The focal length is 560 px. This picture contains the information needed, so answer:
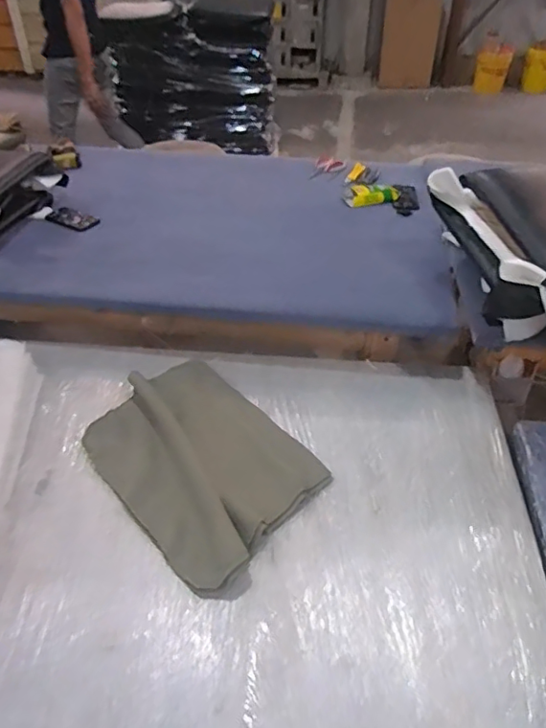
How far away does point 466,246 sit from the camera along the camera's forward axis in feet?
3.984

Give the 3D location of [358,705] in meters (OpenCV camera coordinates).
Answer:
(0.120, 0.479, 0.778)

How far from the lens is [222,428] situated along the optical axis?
114.4 centimetres

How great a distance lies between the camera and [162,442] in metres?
1.129

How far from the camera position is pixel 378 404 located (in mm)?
1238

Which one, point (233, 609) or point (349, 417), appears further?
point (349, 417)

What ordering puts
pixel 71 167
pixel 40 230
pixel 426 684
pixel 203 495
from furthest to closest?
pixel 71 167
pixel 40 230
pixel 203 495
pixel 426 684

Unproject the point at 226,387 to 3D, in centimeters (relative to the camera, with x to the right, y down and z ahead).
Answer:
(-10.6, 5.3, 126.4)

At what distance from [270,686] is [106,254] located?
110.1 centimetres

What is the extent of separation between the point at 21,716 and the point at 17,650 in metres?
0.095

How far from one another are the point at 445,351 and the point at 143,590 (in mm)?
1765

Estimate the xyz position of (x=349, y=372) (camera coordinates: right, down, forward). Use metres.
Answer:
(0.186, 0.020, 1.354)

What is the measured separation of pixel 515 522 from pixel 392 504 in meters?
0.221

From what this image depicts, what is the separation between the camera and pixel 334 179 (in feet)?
6.125

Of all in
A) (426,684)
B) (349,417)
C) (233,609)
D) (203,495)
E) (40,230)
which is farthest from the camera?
(40,230)

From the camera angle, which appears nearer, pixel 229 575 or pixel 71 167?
pixel 229 575

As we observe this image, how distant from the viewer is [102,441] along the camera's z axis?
3.737ft

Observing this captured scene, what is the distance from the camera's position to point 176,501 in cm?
102.9

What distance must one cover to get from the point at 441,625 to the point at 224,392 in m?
0.636

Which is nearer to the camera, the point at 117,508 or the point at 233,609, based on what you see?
the point at 233,609

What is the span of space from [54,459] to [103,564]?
28.6cm

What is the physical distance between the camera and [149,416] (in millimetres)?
1170

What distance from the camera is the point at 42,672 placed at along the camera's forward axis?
0.815 metres
